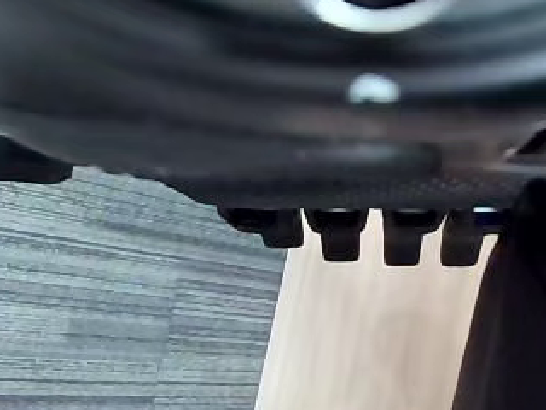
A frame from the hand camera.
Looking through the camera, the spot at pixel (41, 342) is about 538 mm away.
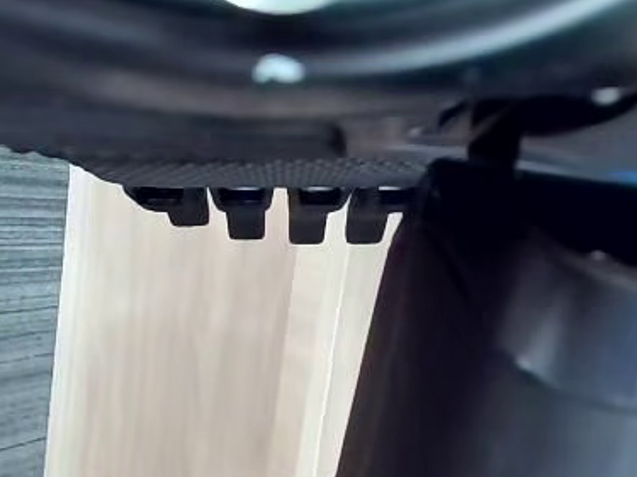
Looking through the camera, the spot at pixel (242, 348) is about 765 mm away.
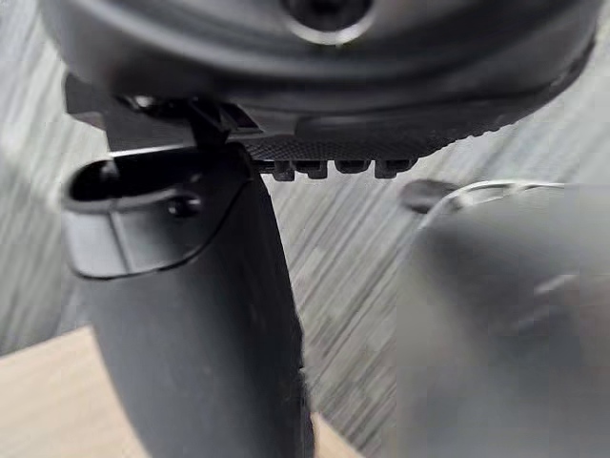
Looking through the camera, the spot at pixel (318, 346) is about 691 mm away.
